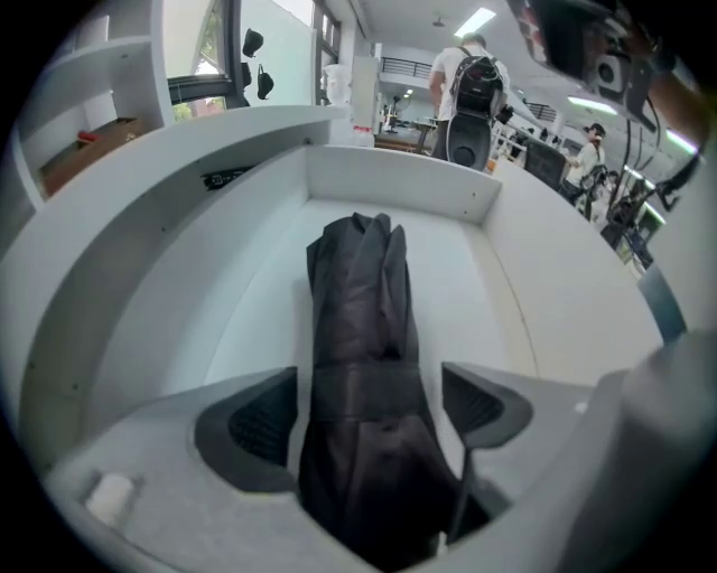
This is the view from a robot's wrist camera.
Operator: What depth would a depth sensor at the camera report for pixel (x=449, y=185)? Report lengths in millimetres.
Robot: about 203 millimeters
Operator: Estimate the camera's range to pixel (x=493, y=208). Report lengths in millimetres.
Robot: about 204 millimeters
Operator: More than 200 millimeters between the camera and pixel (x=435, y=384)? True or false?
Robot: false
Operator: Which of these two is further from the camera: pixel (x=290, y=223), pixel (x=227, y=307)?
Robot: pixel (x=290, y=223)
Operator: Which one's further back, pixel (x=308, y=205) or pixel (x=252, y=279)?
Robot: pixel (x=308, y=205)
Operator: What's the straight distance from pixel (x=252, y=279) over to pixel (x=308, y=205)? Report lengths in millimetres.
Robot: about 141 millimeters
